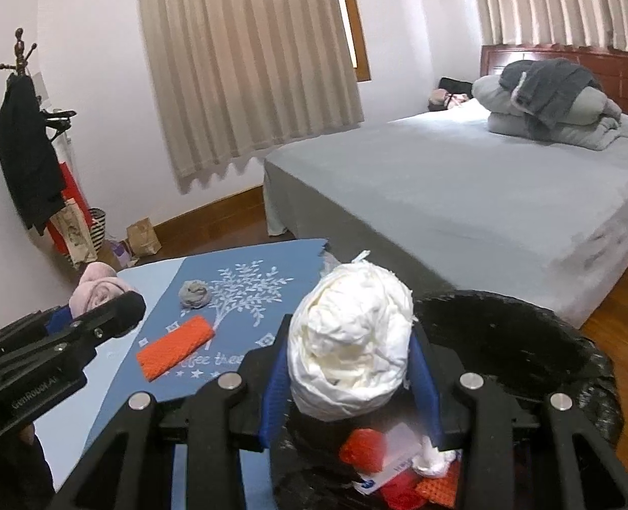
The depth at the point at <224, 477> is 5 cm.
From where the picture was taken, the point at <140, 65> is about 166 cm away.
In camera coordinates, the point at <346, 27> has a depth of 205 cm.
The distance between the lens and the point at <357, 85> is 221 cm.
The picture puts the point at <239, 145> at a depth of 213 cm.
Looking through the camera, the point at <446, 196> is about 74 cm away.
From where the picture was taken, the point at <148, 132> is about 190 cm away.
